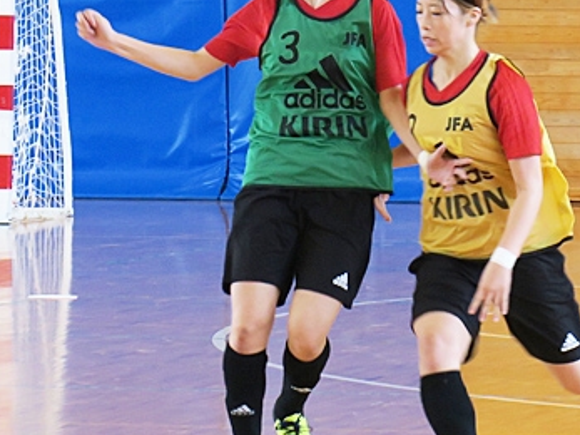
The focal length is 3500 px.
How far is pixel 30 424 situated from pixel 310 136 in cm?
222

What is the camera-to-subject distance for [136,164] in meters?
29.9

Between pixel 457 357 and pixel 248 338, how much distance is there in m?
0.58

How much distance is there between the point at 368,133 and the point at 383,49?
0.72ft

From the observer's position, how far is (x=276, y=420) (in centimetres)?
926

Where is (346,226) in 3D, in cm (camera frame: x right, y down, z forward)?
(14, 2, 886)

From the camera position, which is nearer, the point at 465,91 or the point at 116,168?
the point at 465,91

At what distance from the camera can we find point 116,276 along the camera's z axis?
1863 cm

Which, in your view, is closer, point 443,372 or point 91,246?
point 443,372

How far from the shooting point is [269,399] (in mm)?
11714

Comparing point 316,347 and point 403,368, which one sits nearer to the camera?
point 316,347

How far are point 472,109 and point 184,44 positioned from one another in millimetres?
20896

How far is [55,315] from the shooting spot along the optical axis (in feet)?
51.2

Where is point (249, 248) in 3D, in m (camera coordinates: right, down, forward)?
(-0.10, 0.08, 8.74)

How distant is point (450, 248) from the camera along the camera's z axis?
339 inches

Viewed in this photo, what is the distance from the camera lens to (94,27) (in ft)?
28.3

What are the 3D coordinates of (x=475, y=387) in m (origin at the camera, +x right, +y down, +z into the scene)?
(0.65, 0.60, 12.32)

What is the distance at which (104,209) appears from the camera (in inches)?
1079

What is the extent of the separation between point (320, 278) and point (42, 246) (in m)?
13.0

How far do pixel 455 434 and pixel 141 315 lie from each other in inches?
293

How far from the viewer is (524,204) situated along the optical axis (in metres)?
8.17

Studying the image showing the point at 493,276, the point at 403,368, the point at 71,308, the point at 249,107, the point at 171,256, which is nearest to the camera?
the point at 493,276

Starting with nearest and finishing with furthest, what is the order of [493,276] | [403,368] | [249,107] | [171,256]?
[493,276] < [403,368] < [171,256] < [249,107]
